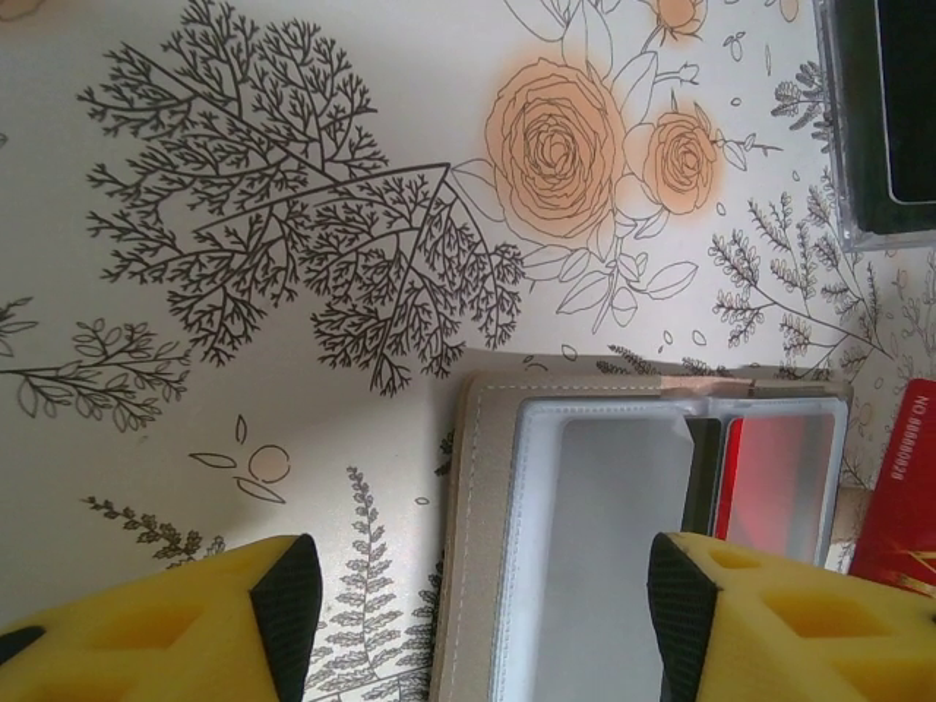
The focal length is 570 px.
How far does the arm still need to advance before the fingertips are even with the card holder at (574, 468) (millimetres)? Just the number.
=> 36
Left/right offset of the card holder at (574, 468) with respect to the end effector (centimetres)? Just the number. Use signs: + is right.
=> +2.1
